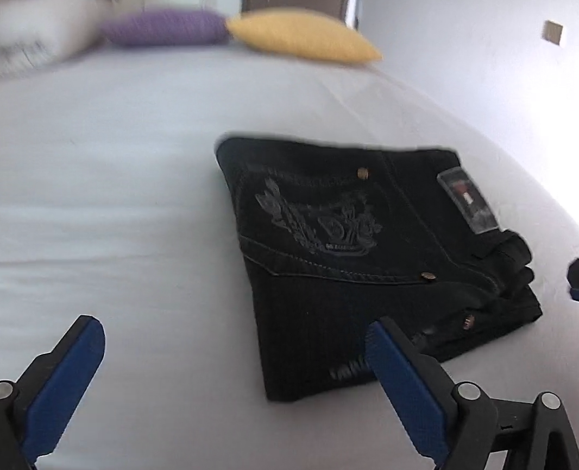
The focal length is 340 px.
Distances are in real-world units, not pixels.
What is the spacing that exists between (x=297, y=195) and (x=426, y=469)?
8.57 inches

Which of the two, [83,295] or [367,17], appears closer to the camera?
[83,295]

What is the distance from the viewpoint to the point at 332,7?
2.403 meters

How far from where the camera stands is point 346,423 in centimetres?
17.2

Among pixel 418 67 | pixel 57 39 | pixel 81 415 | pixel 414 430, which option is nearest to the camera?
pixel 414 430

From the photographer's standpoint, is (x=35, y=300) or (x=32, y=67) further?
(x=32, y=67)

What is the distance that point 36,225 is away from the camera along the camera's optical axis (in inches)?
9.12

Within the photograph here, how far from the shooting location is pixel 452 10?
1618mm

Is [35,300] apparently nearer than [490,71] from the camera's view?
Yes

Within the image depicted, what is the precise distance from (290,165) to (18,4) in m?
0.747

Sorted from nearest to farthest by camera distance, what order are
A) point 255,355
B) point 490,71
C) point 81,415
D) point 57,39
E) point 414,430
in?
point 414,430 < point 81,415 < point 255,355 < point 57,39 < point 490,71

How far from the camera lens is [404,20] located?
2096 millimetres

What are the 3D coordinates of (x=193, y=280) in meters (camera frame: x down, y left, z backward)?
(0.033, 0.068, -0.231)

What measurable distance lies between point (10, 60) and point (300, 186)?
76.7 centimetres

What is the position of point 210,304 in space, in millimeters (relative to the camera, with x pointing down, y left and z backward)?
(47, 52, -219)

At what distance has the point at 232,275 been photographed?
0.243 metres

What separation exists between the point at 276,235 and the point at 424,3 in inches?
99.28

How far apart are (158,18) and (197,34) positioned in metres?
0.117

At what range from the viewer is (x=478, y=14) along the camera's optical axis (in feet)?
4.682

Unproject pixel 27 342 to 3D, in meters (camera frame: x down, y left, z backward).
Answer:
(0.071, 0.161, -0.157)

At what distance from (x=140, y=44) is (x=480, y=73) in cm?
173.7

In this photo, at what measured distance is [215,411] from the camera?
162mm

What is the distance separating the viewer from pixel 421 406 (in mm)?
77
